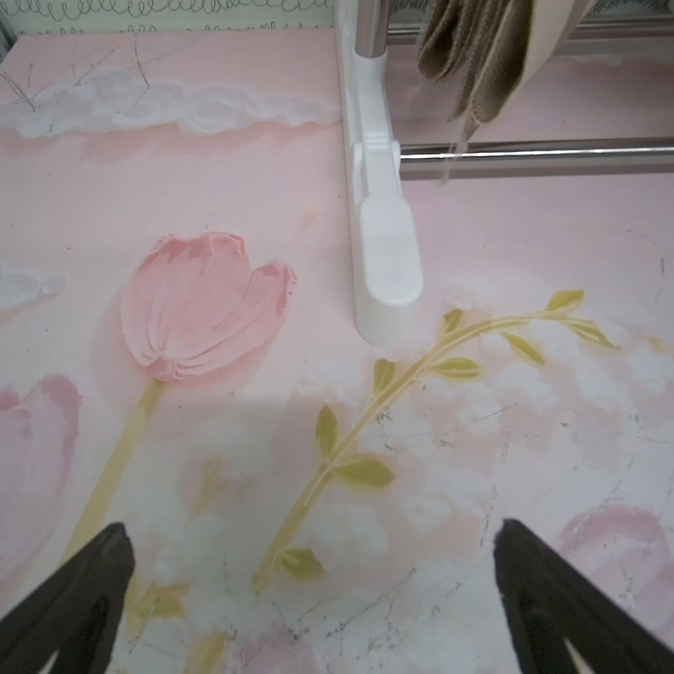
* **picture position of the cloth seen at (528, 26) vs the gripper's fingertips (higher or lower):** higher
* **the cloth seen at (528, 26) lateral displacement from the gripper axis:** 10 cm to the right
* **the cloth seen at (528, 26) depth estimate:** 17 cm
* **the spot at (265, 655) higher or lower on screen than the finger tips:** lower
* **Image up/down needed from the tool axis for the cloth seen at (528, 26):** up
